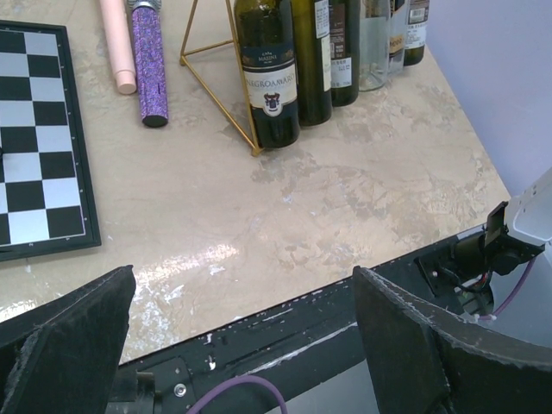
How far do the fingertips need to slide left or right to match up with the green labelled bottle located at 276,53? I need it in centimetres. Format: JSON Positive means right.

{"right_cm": 2.6}

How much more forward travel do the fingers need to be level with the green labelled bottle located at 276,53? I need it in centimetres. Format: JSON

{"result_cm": 37.8}

